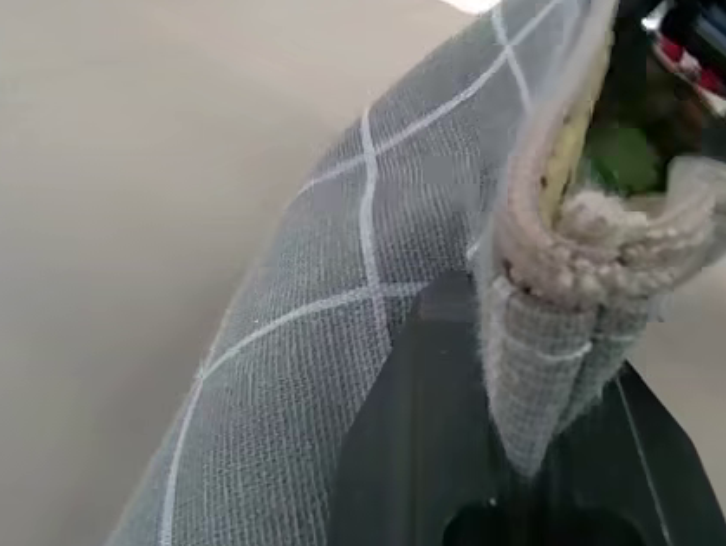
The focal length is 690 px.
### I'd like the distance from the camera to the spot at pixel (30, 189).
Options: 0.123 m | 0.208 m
0.208 m

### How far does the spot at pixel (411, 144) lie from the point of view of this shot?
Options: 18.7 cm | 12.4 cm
12.4 cm

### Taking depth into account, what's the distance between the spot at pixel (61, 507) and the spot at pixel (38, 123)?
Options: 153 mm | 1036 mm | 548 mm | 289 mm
153 mm

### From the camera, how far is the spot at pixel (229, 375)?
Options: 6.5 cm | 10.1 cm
10.1 cm

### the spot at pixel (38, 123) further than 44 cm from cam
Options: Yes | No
No

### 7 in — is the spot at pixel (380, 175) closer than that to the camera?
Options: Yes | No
Yes

